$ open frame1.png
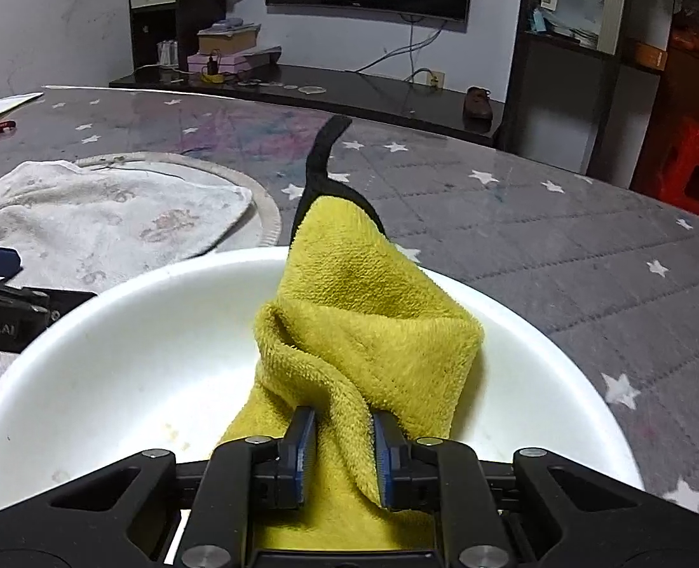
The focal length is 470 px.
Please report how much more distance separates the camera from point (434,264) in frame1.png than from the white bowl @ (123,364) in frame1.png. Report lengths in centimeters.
~11 centimeters

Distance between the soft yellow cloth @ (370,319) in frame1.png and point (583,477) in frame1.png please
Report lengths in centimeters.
~9 centimeters

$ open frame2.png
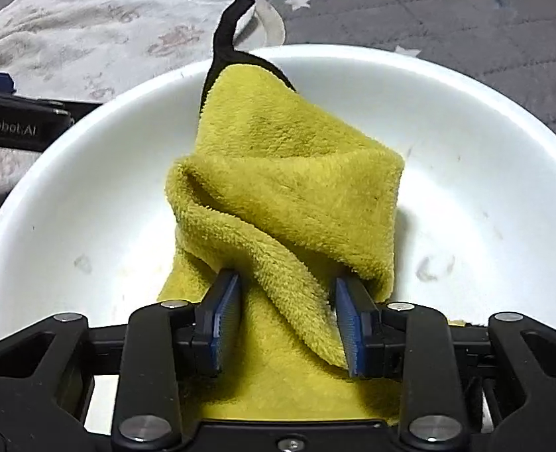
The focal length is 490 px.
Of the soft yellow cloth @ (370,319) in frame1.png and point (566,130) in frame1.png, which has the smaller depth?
The soft yellow cloth @ (370,319) in frame1.png

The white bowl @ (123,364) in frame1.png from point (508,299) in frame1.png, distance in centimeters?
~21 centimeters

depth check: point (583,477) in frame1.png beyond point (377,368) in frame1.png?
No

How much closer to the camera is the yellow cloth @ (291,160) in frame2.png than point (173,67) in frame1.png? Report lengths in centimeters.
219 centimeters

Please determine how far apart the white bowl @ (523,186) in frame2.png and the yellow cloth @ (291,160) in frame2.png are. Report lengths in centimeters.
~10 centimeters

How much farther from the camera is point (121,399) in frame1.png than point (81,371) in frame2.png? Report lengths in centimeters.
9 centimeters

